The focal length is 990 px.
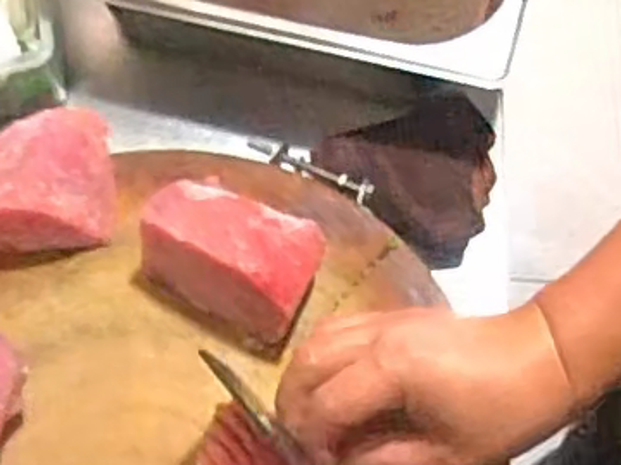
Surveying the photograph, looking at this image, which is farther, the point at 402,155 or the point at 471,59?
the point at 402,155

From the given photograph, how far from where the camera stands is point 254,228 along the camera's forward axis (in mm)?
517

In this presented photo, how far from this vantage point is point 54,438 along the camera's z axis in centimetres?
53.3

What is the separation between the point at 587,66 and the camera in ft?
5.866

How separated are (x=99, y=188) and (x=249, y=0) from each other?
0.735 ft

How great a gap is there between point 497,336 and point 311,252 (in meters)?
0.111

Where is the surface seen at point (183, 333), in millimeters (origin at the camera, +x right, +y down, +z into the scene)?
(-69, 55, 550)

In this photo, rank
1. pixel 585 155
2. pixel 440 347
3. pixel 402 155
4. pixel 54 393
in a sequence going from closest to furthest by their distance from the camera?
pixel 440 347
pixel 54 393
pixel 402 155
pixel 585 155

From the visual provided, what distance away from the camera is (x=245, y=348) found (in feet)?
1.770

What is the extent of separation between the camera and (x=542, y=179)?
176.6 cm

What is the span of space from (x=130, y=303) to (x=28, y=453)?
92 mm

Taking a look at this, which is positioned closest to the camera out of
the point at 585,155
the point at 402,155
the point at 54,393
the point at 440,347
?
the point at 440,347

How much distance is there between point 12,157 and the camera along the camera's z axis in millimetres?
560

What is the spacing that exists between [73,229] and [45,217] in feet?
0.064

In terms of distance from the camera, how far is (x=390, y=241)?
56.0 centimetres

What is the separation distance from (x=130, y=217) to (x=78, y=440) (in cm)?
12.3

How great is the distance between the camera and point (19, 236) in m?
0.554

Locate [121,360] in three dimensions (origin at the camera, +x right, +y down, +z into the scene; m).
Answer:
(-0.102, 0.069, 0.546)

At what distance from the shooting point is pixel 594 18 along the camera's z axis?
5.848 ft

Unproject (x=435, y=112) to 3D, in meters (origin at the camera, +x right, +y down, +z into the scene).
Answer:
(0.083, -0.080, 0.649)

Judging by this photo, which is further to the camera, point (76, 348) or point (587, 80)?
point (587, 80)

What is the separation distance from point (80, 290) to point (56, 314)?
0.018 metres

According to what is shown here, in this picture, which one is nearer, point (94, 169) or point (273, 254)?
point (273, 254)
